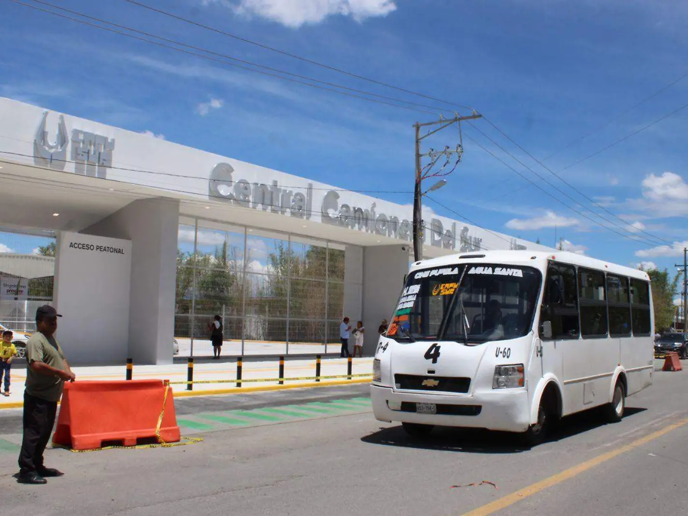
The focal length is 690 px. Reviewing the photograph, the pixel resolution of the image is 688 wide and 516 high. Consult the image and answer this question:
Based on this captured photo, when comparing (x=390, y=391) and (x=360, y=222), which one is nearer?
(x=390, y=391)

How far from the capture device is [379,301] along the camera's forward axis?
3239 cm

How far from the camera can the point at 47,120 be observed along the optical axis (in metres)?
17.5

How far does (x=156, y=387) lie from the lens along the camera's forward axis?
977 centimetres

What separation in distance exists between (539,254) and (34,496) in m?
6.99

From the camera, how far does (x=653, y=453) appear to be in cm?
876

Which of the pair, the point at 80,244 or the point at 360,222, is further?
the point at 360,222

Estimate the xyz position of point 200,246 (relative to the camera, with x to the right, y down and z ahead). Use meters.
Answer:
(-5.27, -0.42, 25.49)

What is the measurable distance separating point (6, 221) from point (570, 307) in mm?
21001

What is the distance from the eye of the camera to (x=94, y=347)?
872 inches

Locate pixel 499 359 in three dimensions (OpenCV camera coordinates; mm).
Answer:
(1967, 1281, 8617)

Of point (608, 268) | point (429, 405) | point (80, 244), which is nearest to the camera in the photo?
point (429, 405)

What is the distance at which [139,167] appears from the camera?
19.9 metres

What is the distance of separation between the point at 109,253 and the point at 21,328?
3.46 meters

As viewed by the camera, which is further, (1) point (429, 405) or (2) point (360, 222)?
(2) point (360, 222)

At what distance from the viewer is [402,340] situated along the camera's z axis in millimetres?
9396

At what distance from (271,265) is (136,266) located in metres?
6.70

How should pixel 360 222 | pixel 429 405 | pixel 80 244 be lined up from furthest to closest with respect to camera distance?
1. pixel 360 222
2. pixel 80 244
3. pixel 429 405

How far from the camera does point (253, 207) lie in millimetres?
22965

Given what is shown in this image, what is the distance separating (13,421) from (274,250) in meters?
17.7

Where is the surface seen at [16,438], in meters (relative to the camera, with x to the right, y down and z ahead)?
(-4.63, 2.56, 9.94)

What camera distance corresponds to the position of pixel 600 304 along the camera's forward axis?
1141cm

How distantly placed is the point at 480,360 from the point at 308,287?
22.2 metres
